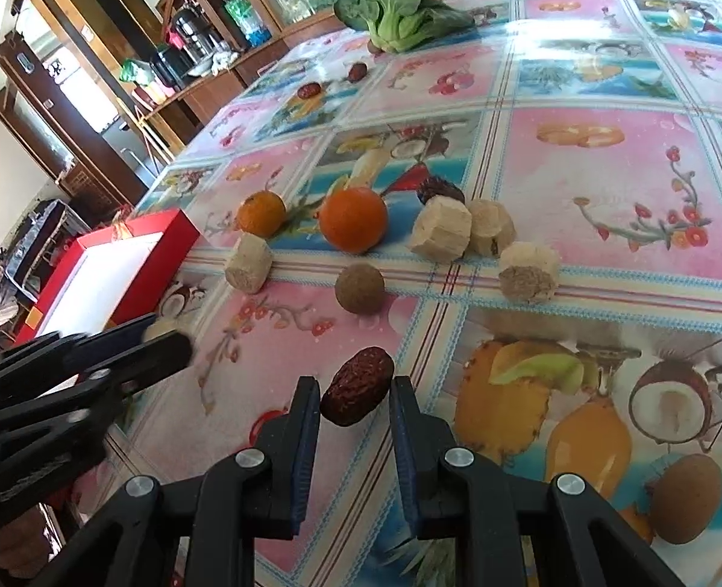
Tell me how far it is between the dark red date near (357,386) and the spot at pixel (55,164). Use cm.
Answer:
It comes to 505.5 cm.
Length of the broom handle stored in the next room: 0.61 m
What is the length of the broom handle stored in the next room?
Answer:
The broom handle is 0.61 m long.
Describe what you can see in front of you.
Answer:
A black gripper holds a wrinkled dark red item over a table with a colorful fruit-patterned cloth, where orange fruits, pale chunks, brown round items, a leafy green vegetable and a red-rimmed box or tray are laid out.
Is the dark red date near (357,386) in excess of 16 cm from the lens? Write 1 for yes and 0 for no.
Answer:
0
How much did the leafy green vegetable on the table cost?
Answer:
Can't tell from the photo.
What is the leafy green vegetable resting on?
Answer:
It is resting on the table covered with a patterned tablecloth.
